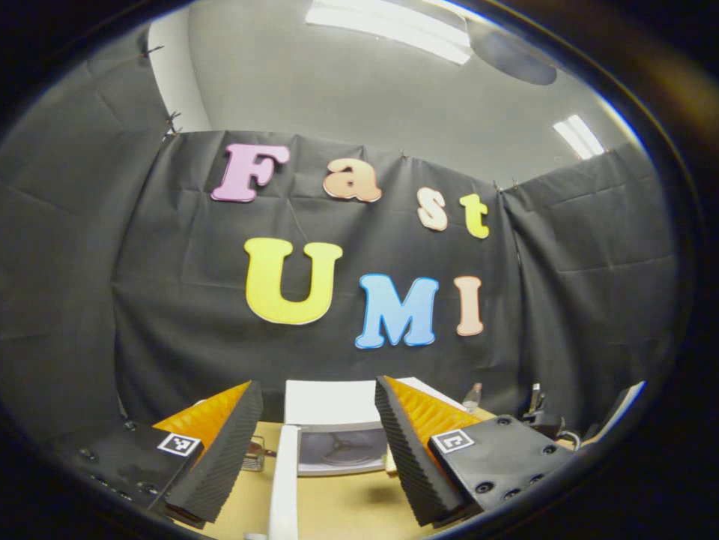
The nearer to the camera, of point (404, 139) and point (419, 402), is point (419, 402).
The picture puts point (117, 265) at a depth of 52 centimeters.
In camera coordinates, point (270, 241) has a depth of 80 centimeters.
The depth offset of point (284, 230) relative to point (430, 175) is -35 centimeters.
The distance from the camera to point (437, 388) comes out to 90 centimeters.
